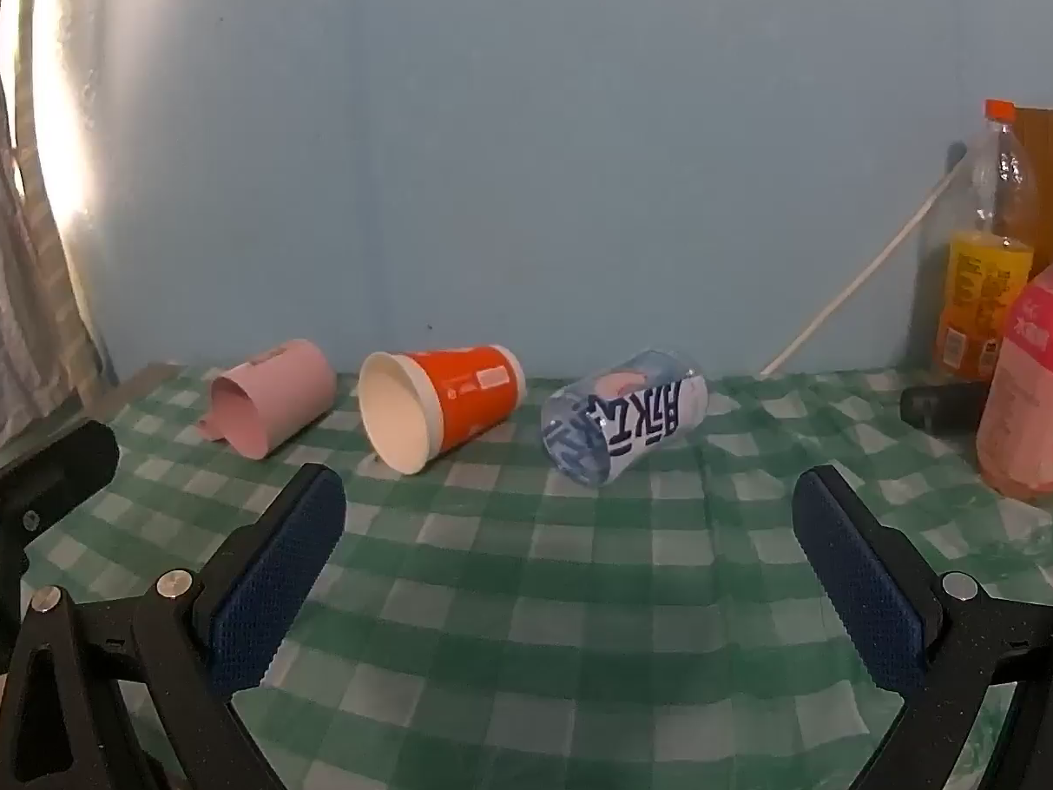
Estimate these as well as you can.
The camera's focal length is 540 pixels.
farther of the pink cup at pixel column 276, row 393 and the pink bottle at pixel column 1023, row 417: The pink cup
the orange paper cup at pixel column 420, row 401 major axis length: 12.2 cm
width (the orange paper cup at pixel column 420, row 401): 7.0 cm
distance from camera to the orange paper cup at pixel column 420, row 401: 33.3 cm
